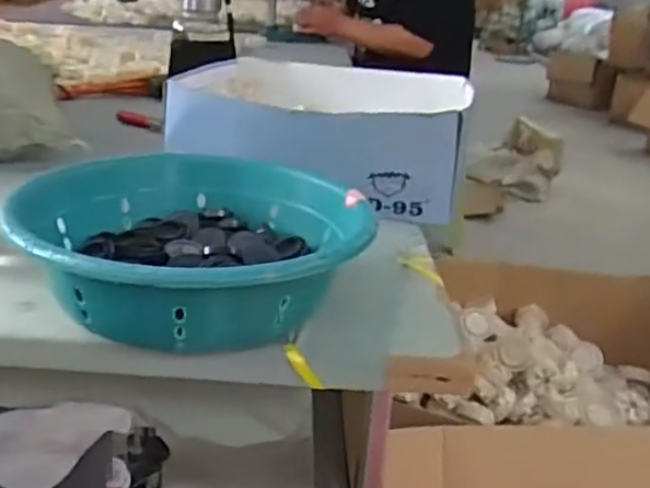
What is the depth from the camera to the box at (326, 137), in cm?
86.5
